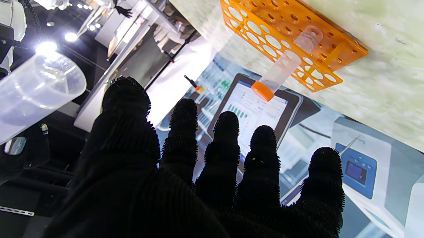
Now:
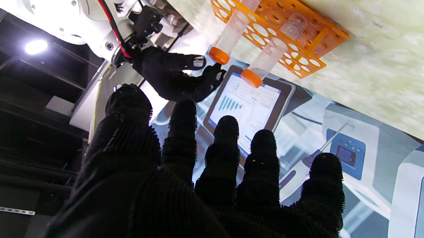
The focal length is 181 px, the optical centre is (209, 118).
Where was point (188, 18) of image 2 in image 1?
[196, 25]
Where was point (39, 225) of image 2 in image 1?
[37, 227]
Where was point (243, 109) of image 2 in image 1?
[248, 118]
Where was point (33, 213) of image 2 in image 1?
[33, 213]
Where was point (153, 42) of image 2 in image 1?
[160, 48]
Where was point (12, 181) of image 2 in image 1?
[14, 181]
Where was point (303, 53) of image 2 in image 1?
[318, 67]
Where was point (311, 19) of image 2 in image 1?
[327, 32]
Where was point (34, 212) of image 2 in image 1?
[34, 213]
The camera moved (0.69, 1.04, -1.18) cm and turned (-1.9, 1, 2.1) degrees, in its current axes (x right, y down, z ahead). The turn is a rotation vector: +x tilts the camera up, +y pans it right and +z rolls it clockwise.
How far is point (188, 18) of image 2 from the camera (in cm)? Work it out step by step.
In image 1: (196, 25)
Lens distortion: small
Corrected for the turn = (196, 25) rotated by (1.9, -1, -2.1) degrees = (189, 18)
Disparity in x = 189 - 188 = 1 px, too small to triangulate
Depth ≈ 80.9 cm
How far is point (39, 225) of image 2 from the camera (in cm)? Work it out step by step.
In image 1: (37, 227)
Lens distortion: too large to triangulate
Depth ≈ 181.4 cm
